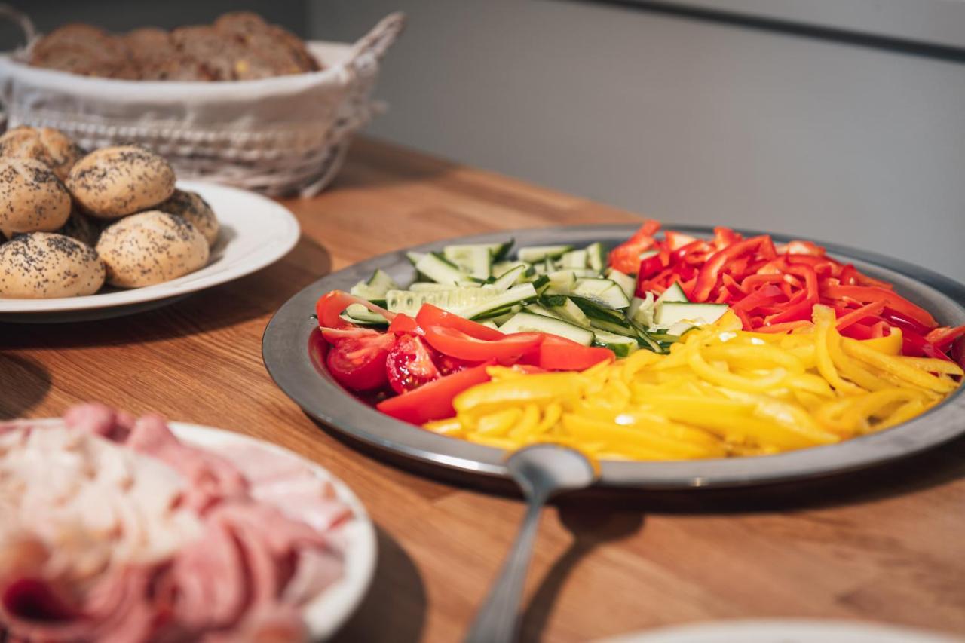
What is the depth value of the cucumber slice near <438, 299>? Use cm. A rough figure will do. 89
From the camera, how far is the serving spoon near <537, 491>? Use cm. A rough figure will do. 67
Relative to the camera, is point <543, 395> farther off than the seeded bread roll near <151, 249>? no
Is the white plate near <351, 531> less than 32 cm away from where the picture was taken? no
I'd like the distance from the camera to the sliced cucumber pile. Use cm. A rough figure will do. 87
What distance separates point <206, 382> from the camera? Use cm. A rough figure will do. 86
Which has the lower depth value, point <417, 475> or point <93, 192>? point <417, 475>
